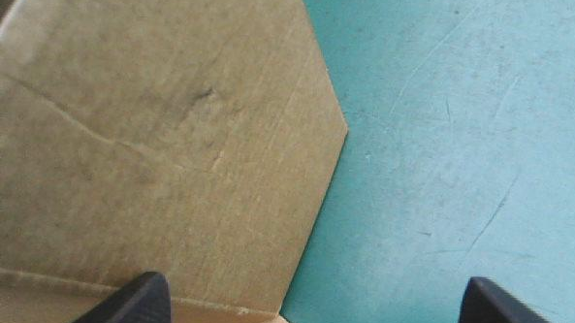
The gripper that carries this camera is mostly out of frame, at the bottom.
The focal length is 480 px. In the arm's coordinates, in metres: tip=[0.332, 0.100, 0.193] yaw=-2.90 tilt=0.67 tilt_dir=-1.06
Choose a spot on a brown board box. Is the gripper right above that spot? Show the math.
Brown board box: at (173, 131)
Where the gripper would land: (359, 314)
Offset right in the picture ≈ -0.030 m
Offset up in the picture ≈ 0.040 m
Picture right, in the arm's axes = (cos(yaw), sin(yaw)) = (cos(-2.90), sin(-2.90)) = (-0.971, -0.239)
Picture up, in the arm's axes = (-sin(yaw), cos(yaw)) = (0.239, -0.971)
Move = offset right * picture right + offset up * picture up = -0.030 * (-0.971, -0.239) + 0.040 * (0.239, -0.971) = (0.039, -0.032) m
Target = tip + move = (0.332, 0.100) + (0.039, -0.032) = (0.371, 0.068) m
Distance to move = sqrt(0.039^2 + (-0.032)^2) = 0.050 m
Lined up (within 0.02 m)? 0.050 >= 0.02, so no
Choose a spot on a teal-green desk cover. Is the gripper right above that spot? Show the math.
Teal-green desk cover: at (477, 79)
Where the gripper would land: (359, 314)
Offset right in the picture ≈ 0.063 m
Offset up in the picture ≈ 0.118 m
Picture right, in the arm's axes = (cos(yaw), sin(yaw)) = (cos(-2.90), sin(-2.90)) = (-0.971, -0.239)
Picture up, in the arm's axes = (-sin(yaw), cos(yaw)) = (0.239, -0.971)
Move = offset right * picture right + offset up * picture up = 0.063 * (-0.971, -0.239) + 0.118 * (0.239, -0.971) = (-0.033, -0.130) m
Target = tip + move = (0.332, 0.100) + (-0.033, -0.130) = (0.299, -0.030) m
Distance to move = sqrt((-0.033)^2 + (-0.130)^2) = 0.134 m
Lined up (within 0.02 m)? 0.134 >= 0.02, so no
